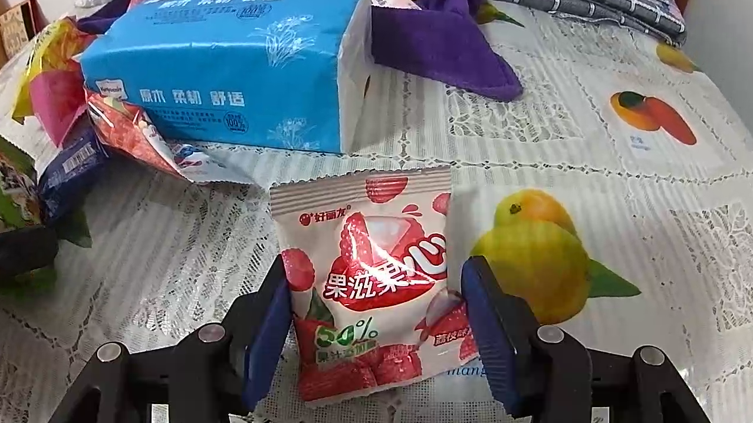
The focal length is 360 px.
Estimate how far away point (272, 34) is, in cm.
13.6
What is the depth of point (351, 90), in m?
0.16
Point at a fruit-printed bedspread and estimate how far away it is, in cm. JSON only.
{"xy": [617, 196], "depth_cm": 15.5}
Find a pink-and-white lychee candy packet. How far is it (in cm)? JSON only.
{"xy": [378, 319], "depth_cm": 9.8}
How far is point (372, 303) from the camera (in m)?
0.10
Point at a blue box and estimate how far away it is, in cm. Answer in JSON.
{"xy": [267, 63], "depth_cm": 13.8}
